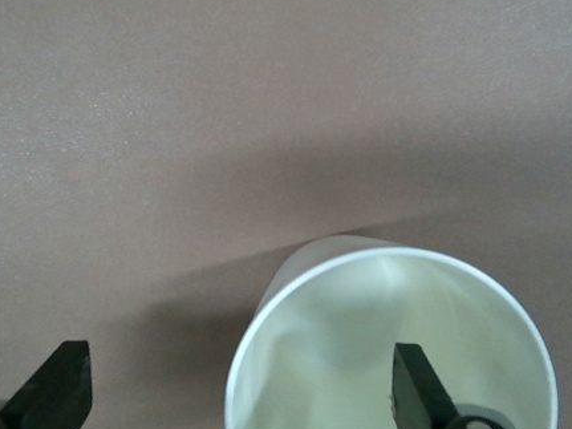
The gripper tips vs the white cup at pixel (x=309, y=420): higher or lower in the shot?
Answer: Higher
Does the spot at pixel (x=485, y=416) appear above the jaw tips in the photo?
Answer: No
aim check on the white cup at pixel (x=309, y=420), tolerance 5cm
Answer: Yes
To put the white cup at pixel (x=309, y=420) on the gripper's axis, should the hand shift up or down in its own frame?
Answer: Down
